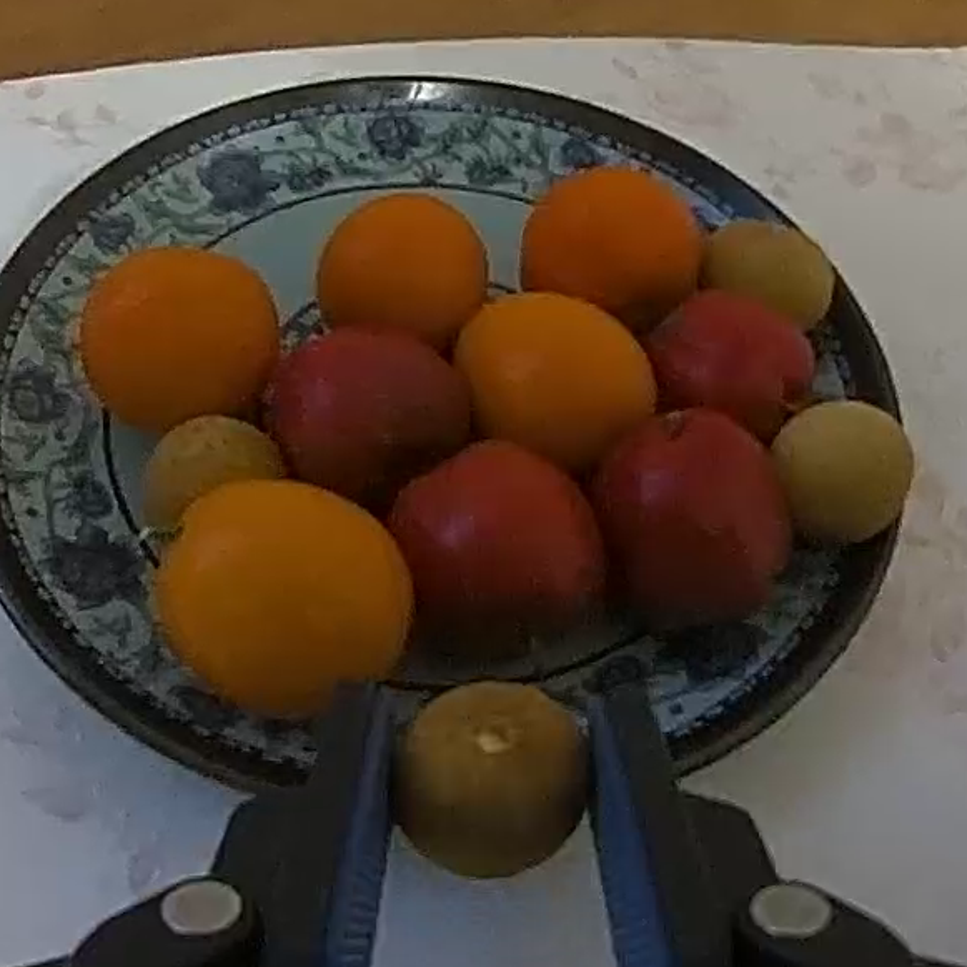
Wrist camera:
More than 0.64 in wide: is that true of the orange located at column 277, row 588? Yes
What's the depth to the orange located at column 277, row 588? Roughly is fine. 13 cm
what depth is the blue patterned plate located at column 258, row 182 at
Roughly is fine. 22 cm
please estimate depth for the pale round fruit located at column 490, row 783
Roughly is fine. 11 cm
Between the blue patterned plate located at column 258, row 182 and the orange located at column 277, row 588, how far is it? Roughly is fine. 12 cm
